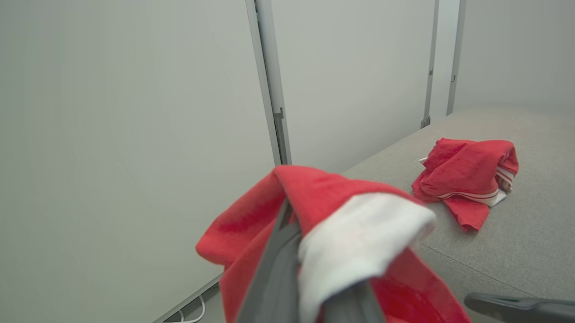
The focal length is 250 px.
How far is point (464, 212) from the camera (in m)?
0.411
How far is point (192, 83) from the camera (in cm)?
56.0
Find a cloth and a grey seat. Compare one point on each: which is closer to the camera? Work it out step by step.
Cloth: pixel (467, 175), depth ≈ 42.4 cm
Grey seat: pixel (549, 237), depth ≈ 37.6 cm
Comparison: 37.6 < 42.4
Closer: grey seat
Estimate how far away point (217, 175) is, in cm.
66.3
